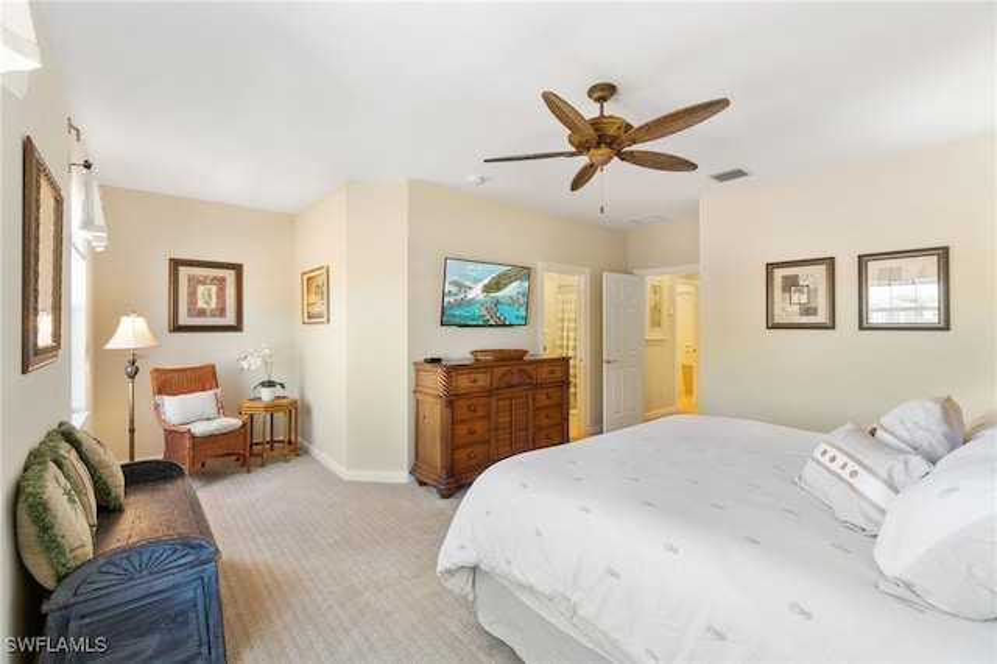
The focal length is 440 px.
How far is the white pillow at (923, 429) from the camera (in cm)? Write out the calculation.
Endpoints: (870, 431), (965, 431)
Physical size: about 36.8 cm
Size in pixels = 965 - 870 = 95 px
Depth = focal length * physical size / size in pixels = 440 * 36.8 / 95 = 170.4 cm
